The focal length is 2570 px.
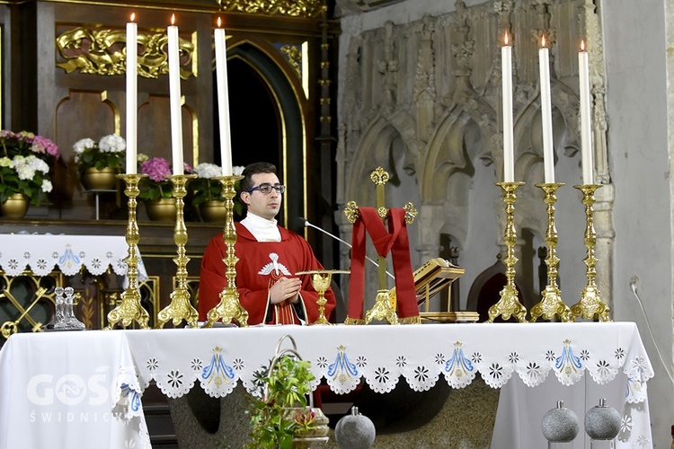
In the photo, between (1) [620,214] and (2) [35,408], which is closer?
(2) [35,408]

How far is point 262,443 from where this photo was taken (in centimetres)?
775

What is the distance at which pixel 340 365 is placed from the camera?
29.9ft

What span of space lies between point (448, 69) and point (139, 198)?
9.58 feet

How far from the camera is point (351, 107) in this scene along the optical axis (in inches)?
886

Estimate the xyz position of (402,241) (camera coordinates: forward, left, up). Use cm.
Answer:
(1027, -26, -7)

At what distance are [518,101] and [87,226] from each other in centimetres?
333

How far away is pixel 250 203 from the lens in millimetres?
12727

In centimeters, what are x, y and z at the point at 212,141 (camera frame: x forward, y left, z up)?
(2005, 97, 65)

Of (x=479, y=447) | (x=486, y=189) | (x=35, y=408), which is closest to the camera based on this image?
(x=35, y=408)

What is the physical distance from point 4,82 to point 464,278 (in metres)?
4.03

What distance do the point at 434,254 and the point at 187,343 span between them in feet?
40.7

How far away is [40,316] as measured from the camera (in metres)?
17.0

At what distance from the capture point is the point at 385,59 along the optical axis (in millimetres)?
21797

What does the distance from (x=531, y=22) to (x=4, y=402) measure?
1051cm

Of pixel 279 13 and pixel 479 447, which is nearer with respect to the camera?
pixel 479 447

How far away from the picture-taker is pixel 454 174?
21172mm

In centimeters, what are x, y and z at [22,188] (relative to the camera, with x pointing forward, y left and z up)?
(1766, 216, 25)

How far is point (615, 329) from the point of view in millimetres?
10055

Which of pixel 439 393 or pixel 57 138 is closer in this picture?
pixel 439 393

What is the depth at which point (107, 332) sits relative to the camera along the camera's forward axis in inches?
341

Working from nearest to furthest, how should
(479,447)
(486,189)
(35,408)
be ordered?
(35,408)
(479,447)
(486,189)

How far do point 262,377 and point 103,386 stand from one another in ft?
2.44
